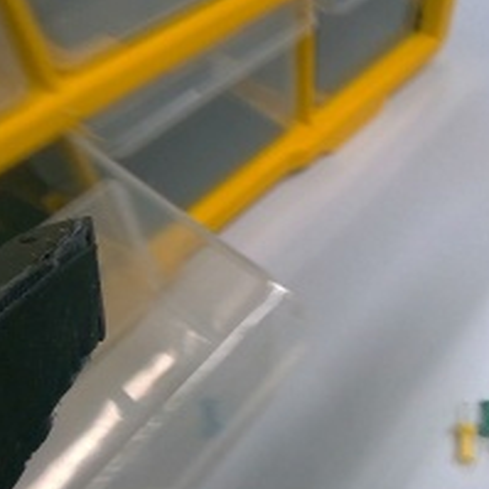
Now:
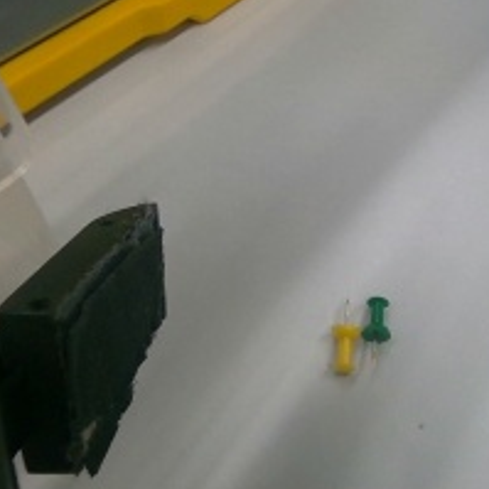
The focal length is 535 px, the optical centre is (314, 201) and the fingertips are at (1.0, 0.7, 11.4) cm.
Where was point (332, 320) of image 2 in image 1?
[451, 418]
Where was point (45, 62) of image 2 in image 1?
[221, 205]
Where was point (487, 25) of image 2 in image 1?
out of view
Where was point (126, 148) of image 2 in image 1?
[281, 268]
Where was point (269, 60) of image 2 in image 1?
[387, 186]
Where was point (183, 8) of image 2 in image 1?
[319, 147]
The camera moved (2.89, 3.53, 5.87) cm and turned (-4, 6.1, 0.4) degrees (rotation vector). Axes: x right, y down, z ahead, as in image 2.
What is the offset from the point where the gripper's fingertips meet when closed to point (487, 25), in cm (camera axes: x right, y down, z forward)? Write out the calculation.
Match in image 1: out of view, so can't triangulate
Estimated depth ≈ 27.5 cm
Right of the camera = (x - centre x) · depth / focal length = (487 - 314) · 27.5 / 535 = 8.9 cm
Down from the camera = (y - centre y) · depth / focal length = (25 - 201) · 27.5 / 535 = -9.0 cm
From the fingertips = (right, down, depth) - fingertips = (8.9, -9.0, 27.5) - (1.0, 0.7, 11.4) = (7.9, -9.7, 16.1) cm
Would closing now pinch that exact spot? no
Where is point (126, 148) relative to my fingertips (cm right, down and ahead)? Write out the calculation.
Match in image 1: (281, 268)
Lens distortion: small
Corrected for the turn = (281, 268) rotated by (4, -6.1, -0.4) degrees = (224, 231)
Shift in x = 224 - 126 = 98 px
Pixels from centre = 224 - 314 = -90 px
Depth = (focal length · move right - pixels from centre · move ahead) / shift = (535 · 2.89 - (-90) · 5.87) / 98 = (1546.15 - (-528.3)) / 98 = 2074.45 / 98 = 21.2 cm
Right of the camera = (x - centre x) · depth / focal length = (126 - 314) · 21.2 / 535 = -7.4 cm
Down from the camera = (y - centre y) · depth / focal length = (148 - 201) · 21.2 / 535 = -2.1 cm
From the fingertips = (right, down, depth) - fingertips = (-7.4, -2.1, 21.2) - (1.0, 0.7, 11.4) = (-8.4, -2.8, 9.8) cm
Would closing now pinch that exact spot? no
